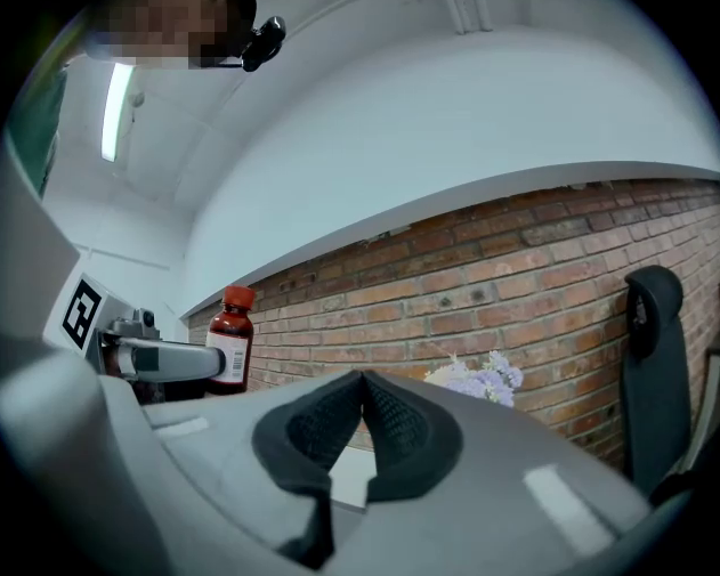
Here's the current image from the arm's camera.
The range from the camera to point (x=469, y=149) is 30 cm.
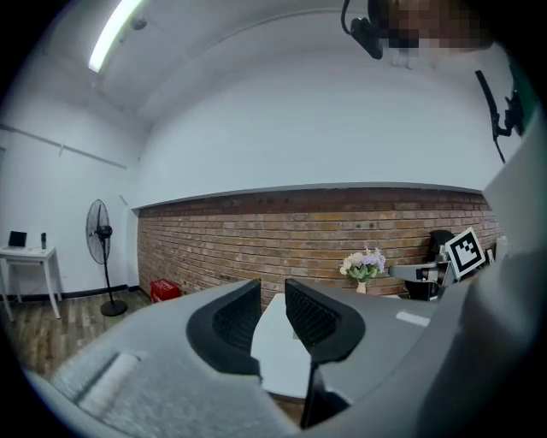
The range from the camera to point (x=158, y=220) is 135 cm.
